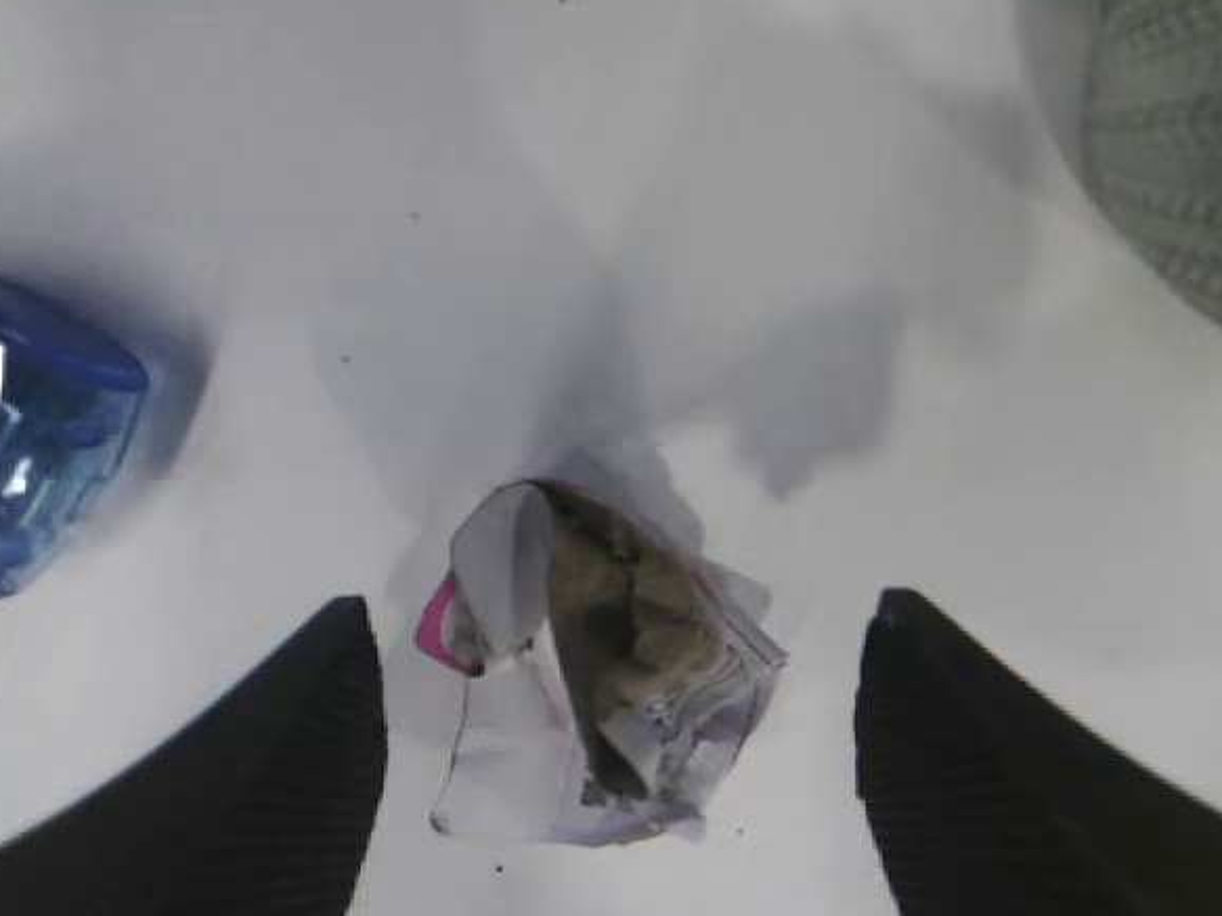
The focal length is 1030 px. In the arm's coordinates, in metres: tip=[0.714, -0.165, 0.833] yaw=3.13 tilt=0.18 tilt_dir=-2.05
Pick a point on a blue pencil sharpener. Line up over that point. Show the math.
Blue pencil sharpener: at (47, 388)
Going straight down, the gripper lands at: (608, 586)
Offset right in the picture ≈ -0.069 m
Offset up in the picture ≈ 0.024 m
Picture right, in the arm's axes = (cos(yaw), sin(yaw)) = (cos(3.13), sin(3.13)) = (-1.000, 0.012)
Picture up, in the arm's axes = (-sin(yaw), cos(yaw)) = (-0.012, -1.000)
Move = offset right × picture right + offset up × picture up = -0.069 × (-1.000, 0.012) + 0.024 × (-0.012, -1.000) = (0.069, -0.025) m
Target = tip + move = (0.714, -0.165) + (0.069, -0.025) = (0.783, -0.190) m
Length of the move = √(0.069² + (-0.025)²) = 0.073 m
Already lined up (within 0.02 m)? 0.073 ≥ 0.02, so no
